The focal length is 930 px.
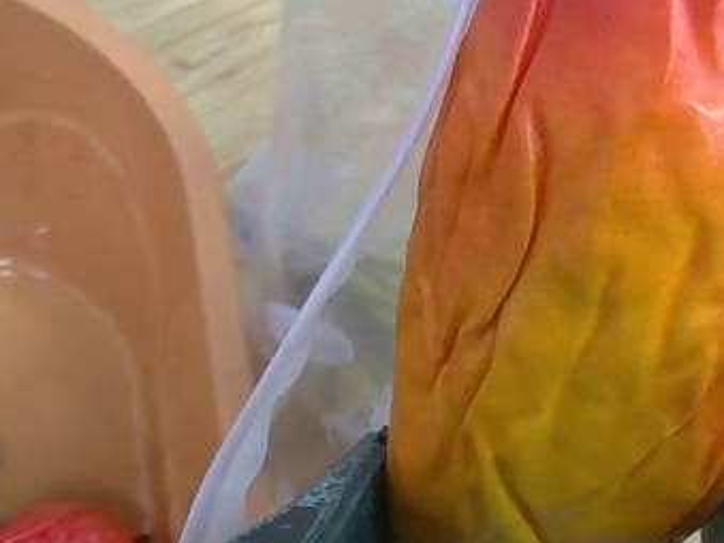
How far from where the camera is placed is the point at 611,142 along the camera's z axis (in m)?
0.087

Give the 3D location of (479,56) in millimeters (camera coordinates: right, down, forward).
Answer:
(13, -22, 98)

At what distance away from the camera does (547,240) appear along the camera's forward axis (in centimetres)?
9.3

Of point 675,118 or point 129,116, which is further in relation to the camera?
point 129,116

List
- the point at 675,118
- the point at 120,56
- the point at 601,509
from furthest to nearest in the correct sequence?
the point at 120,56
the point at 601,509
the point at 675,118

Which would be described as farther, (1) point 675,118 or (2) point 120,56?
(2) point 120,56

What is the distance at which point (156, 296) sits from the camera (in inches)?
12.17

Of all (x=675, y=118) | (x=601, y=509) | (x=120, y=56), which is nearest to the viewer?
(x=675, y=118)

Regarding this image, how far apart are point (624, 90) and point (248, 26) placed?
1.339ft

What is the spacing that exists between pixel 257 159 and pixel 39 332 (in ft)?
0.413

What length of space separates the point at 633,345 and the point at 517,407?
0.016 metres

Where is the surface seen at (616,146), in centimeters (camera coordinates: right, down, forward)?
(2.4, -1.2, 8.7)

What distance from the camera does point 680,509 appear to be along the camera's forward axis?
0.346 feet

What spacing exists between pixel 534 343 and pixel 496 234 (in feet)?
0.041

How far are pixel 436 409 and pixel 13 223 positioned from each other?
0.918 feet

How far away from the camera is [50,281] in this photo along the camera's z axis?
0.378m

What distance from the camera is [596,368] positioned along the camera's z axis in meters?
0.096

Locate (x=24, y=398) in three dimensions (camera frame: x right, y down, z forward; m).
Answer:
(-0.118, 0.047, 0.360)

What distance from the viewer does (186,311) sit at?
0.254 metres

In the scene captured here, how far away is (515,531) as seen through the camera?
0.110 meters

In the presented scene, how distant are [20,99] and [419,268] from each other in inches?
8.15

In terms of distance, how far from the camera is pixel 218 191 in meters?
0.245

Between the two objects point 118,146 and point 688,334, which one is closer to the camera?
point 688,334
